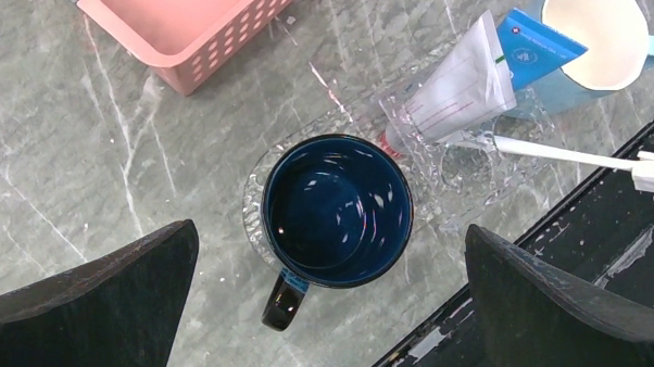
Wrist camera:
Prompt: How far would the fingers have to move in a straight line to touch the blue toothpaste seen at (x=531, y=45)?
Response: 173 mm

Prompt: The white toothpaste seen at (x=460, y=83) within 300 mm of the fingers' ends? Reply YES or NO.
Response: YES

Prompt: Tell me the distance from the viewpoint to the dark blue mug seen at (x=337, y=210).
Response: 348 mm

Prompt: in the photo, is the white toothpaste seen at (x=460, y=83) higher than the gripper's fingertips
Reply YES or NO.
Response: YES

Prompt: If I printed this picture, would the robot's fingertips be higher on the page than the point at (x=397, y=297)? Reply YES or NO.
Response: YES

